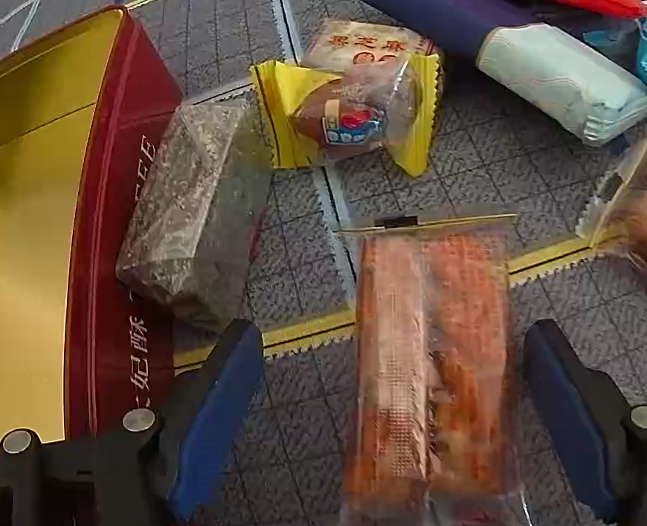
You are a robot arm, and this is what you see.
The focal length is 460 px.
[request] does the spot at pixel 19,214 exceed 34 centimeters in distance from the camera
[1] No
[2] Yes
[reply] 1
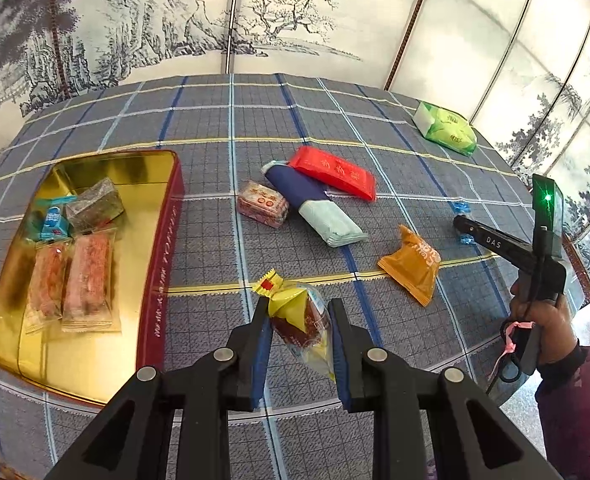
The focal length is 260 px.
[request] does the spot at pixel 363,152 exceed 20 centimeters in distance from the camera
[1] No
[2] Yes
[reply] 2
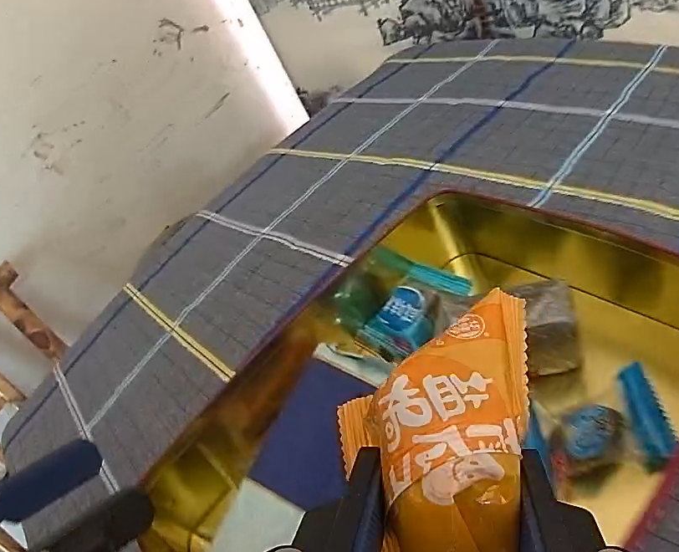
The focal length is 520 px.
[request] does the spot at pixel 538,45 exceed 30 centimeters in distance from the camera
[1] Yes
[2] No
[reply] 1
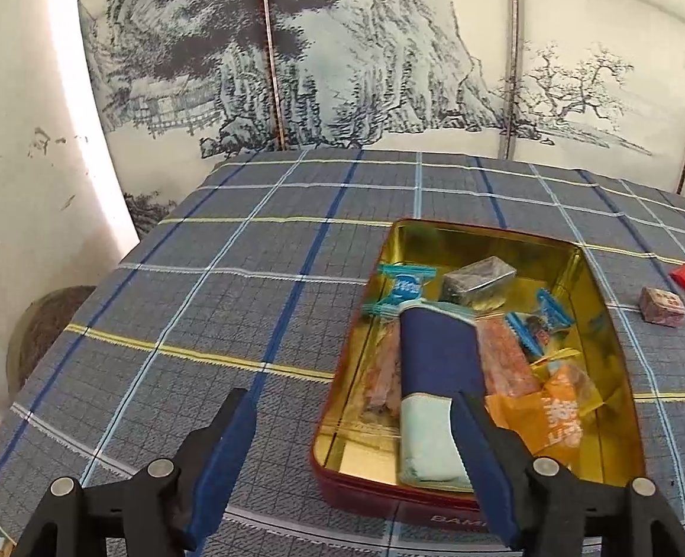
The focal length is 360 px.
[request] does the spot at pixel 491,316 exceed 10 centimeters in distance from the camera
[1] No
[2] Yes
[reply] 2
